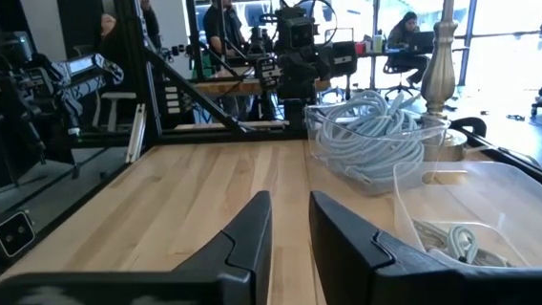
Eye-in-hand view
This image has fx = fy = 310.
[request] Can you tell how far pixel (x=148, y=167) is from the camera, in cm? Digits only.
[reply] 64.1
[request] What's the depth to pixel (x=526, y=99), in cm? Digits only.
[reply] 402.1
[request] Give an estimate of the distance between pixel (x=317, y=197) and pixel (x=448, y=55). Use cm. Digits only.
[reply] 58.9
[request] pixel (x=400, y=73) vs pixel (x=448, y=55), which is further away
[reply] pixel (x=400, y=73)
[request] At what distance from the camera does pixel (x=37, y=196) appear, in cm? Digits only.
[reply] 228.4
